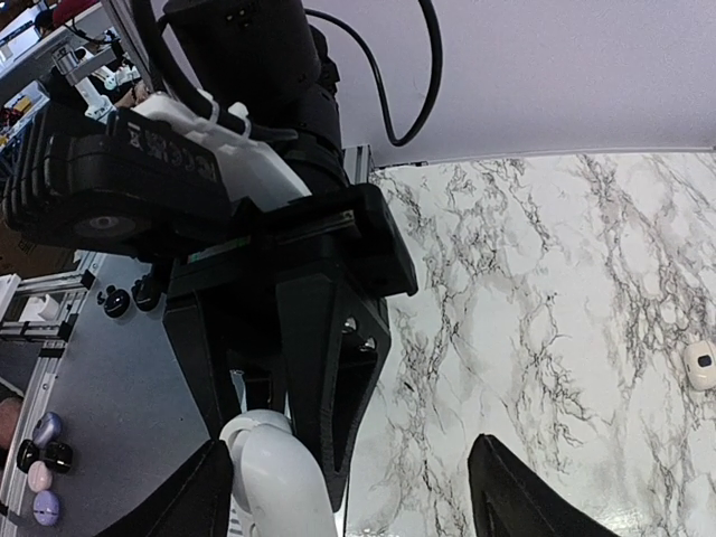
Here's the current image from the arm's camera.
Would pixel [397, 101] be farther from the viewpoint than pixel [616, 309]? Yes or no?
yes
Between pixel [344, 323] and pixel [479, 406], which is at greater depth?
pixel [479, 406]
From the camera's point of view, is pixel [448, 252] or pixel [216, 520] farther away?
pixel [448, 252]
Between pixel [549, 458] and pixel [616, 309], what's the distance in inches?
7.2 in
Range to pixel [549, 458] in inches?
11.4 in
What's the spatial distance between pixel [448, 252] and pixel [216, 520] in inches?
16.5 in
